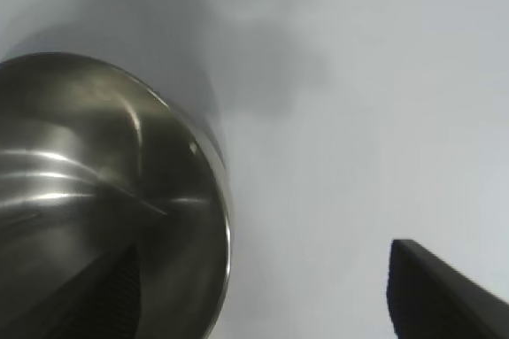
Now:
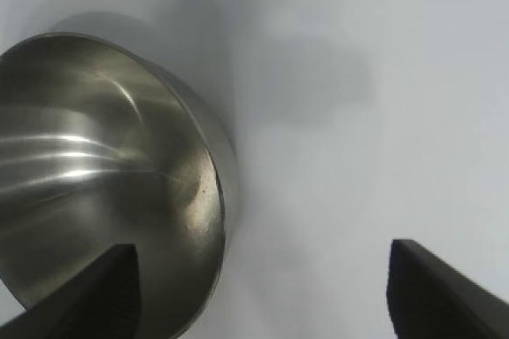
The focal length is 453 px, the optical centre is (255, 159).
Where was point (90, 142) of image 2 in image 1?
[68, 161]
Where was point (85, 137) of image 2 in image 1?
[64, 156]
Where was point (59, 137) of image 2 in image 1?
[35, 154]
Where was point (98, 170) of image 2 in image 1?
[71, 193]
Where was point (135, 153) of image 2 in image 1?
[116, 176]
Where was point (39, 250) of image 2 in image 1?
[2, 279]
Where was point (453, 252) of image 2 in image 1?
hidden
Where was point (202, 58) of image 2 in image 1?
[203, 90]
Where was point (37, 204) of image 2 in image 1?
[3, 227]
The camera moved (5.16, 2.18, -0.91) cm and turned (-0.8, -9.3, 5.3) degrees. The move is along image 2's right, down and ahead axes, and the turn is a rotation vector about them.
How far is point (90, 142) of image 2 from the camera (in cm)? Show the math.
In image 1: (68, 161)
Lens distortion: small
Corrected for the turn = (68, 161) rotated by (0.8, 9.3, -5.3) degrees = (150, 168)
Parallax in x = 150 - 90 = 60 px
Pixels from centre = 150 - 255 = -105 px
Depth = (focal length × move right - pixels from centre × move ahead) / parallax = (453 × 5.16 - (-105) × (-0.91)) / 60 = (2337.48 - 95.55) / 60 = 2241.93 / 60 = 37.4 cm
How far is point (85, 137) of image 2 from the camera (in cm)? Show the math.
In image 1: (64, 156)
Lens distortion: small
Corrected for the turn = (64, 156) rotated by (0.8, 9.3, -5.3) degrees = (146, 163)
Parallax in x = 146 - 85 = 61 px
Pixels from centre = 146 - 255 = -109 px
Depth = (focal length × move right - pixels from centre × move ahead) / parallax = (453 × 5.16 - (-109) × (-0.91)) / 61 = (2337.48 - 99.19) / 61 = 2238.29 / 61 = 36.7 cm
